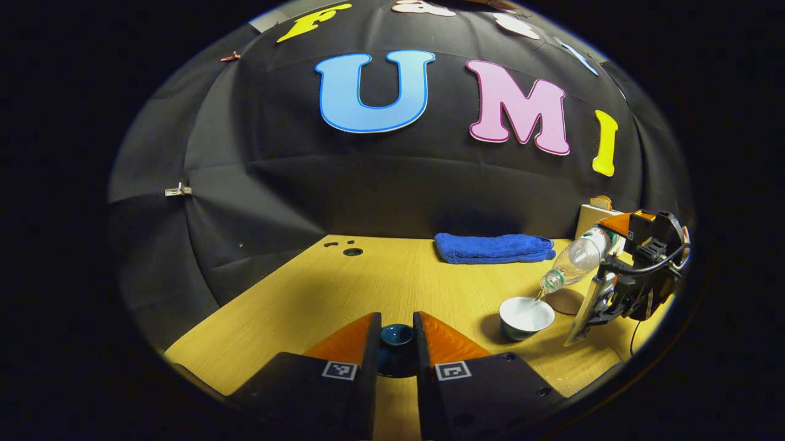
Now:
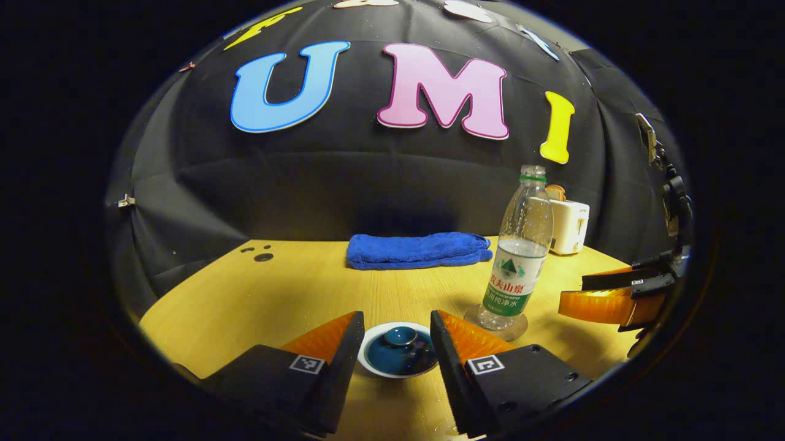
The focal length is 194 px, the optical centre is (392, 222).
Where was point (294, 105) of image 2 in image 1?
[393, 110]
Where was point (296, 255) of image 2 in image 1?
[386, 250]
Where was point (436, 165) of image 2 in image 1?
[514, 176]
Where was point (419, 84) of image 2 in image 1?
[501, 103]
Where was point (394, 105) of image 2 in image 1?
[483, 121]
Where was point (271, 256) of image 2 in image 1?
[360, 250]
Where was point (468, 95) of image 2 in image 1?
[539, 115]
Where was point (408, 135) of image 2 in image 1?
[493, 148]
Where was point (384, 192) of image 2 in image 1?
[471, 196]
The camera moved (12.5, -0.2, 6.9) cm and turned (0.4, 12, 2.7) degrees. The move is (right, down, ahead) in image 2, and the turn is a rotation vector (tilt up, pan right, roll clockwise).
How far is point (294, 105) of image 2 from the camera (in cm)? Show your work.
Match in image 1: (393, 110)
Lens distortion: too large to triangulate
Depth ~ 32.4 cm
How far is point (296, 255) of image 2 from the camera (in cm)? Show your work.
Match in image 1: (386, 250)
Lens distortion: too large to triangulate
Depth ~ 45.6 cm
